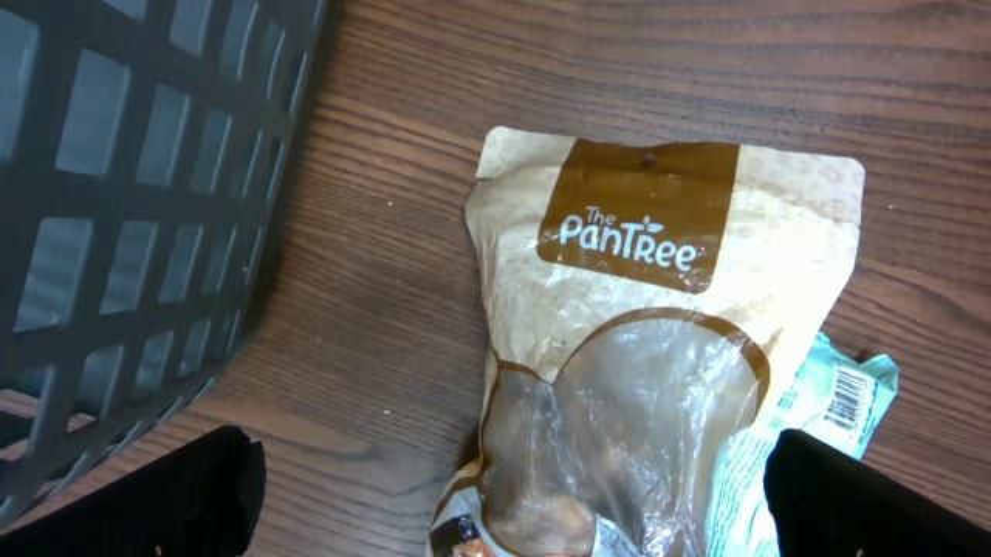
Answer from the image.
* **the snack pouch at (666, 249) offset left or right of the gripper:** Right by 66 millimeters
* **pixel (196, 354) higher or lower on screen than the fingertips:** Higher
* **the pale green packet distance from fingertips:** 189 millimeters
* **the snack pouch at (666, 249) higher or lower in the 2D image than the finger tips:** Higher
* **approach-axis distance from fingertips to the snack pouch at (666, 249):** 109 millimeters
